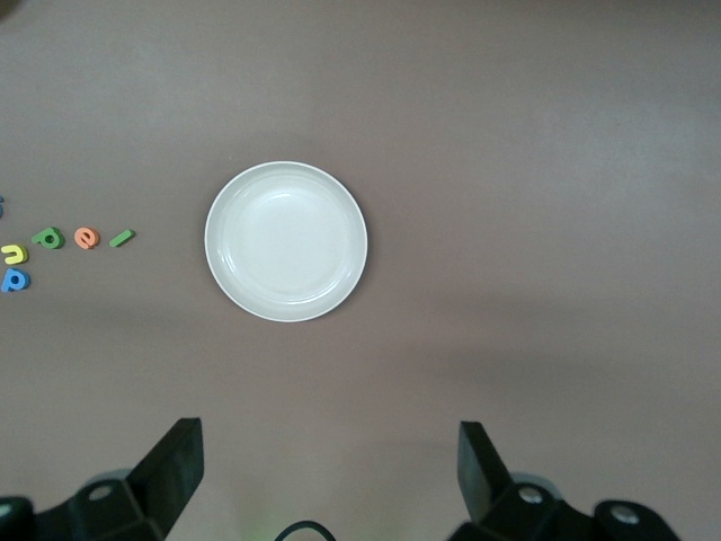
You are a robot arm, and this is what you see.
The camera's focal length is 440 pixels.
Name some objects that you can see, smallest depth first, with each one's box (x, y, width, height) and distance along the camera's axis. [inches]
- white plate: [205, 161, 162, 161]; 21.8 in
- blue letter: [0, 268, 30, 25]; 22.0 in

